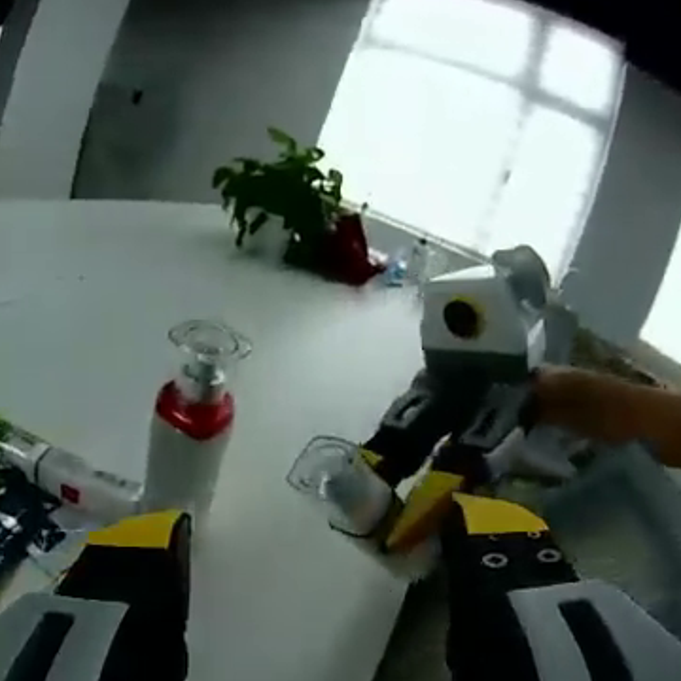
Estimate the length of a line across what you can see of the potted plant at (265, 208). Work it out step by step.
Physical span ≈ 28.0 cm
Opposite edges: (237, 230), (318, 168)
Span in the image = sqrt((318 - 237)^2 + (230 - 168)^2) = 102 px
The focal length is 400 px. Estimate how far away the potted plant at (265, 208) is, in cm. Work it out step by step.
Distance = focal length * physical span / span in the image = 400 * 28.0 / 102 = 109.8 cm
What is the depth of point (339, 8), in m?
2.187
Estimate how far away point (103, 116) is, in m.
2.994
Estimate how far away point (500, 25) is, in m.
1.864
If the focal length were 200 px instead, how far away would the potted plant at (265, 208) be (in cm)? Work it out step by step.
Distance = focal length * physical span / span in the image = 200 * 28.0 / 102 = 54.9 cm
